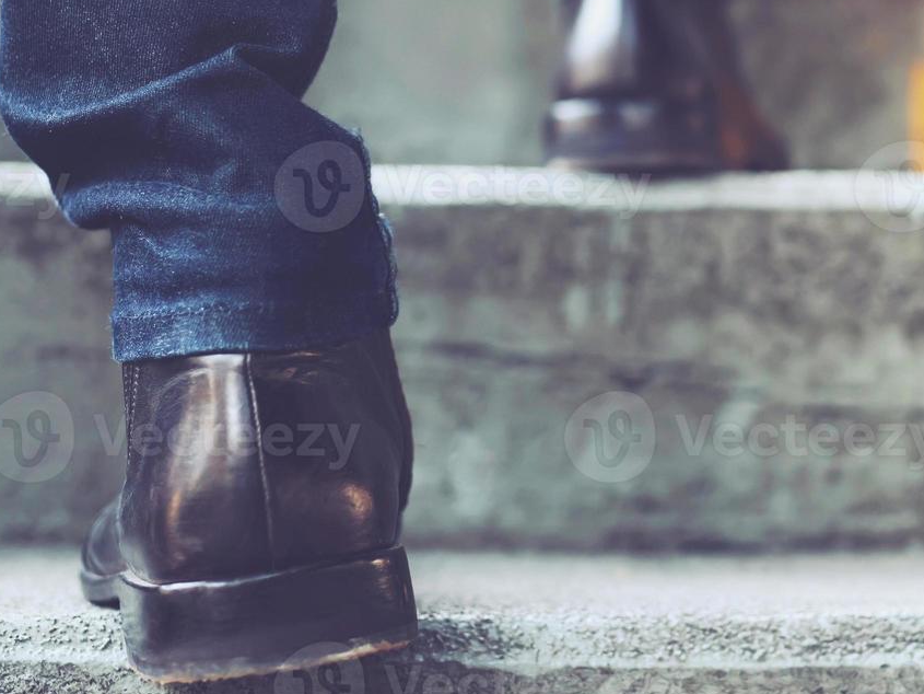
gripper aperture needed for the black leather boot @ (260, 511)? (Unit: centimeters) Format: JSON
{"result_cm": 9.7}

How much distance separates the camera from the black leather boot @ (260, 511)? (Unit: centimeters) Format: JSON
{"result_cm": 51.8}

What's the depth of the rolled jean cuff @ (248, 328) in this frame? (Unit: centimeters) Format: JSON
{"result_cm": 51.9}

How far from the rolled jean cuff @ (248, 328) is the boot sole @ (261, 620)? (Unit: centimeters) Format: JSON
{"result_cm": 8.3}

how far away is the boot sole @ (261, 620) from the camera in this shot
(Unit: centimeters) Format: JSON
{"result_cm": 51.1}

